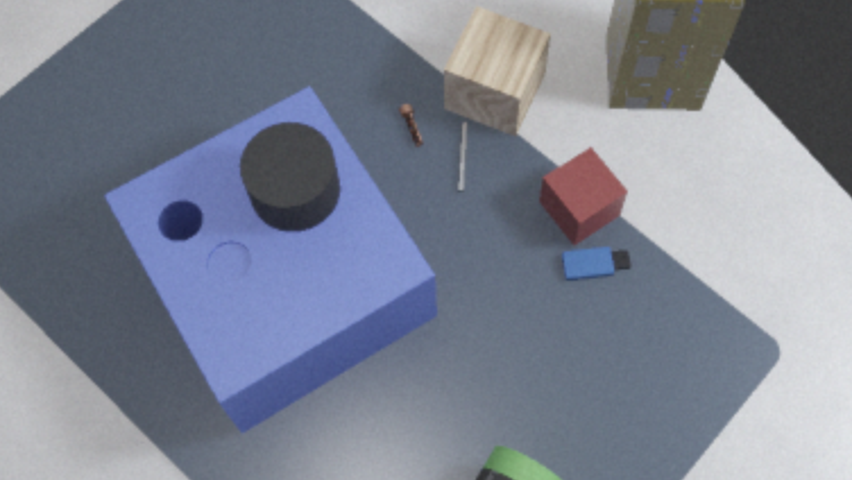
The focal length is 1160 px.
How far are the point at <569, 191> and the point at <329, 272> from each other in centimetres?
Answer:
approx. 16.6 centimetres
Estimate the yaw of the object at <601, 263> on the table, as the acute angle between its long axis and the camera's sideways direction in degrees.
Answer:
approx. 6 degrees
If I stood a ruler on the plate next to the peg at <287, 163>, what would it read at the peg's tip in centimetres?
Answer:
approx. 3.7 centimetres
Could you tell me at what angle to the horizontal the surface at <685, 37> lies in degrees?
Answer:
approx. 90 degrees
